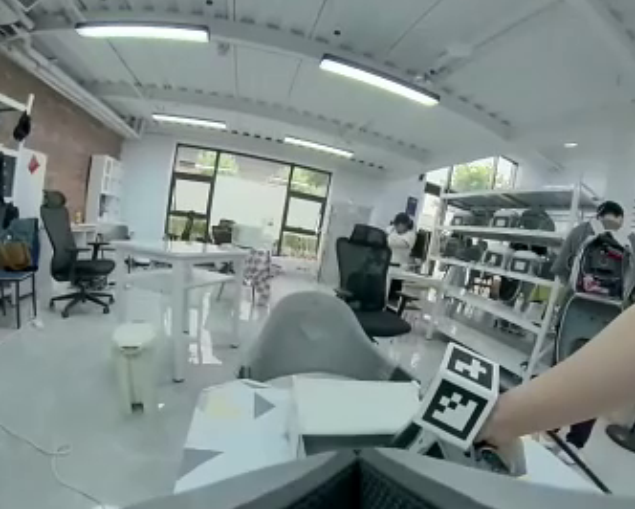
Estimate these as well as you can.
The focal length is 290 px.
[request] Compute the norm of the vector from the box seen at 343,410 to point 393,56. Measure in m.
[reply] 3.30
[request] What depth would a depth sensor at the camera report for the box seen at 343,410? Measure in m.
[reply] 0.40
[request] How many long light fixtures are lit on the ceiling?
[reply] Four lights.
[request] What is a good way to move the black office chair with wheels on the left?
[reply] Hold it by the backrest and roll it slowly across the floor, keeping clear of the cable.
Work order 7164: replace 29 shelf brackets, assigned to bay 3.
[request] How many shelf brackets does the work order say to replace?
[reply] The work order says to replace 29 shelf brackets.
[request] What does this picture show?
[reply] It shows a bright office or workshop with desks, chairs, a metal shelving unit, a few people, and an arm reaching in beside a cube with black and white markers.
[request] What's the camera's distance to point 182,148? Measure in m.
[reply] 5.17
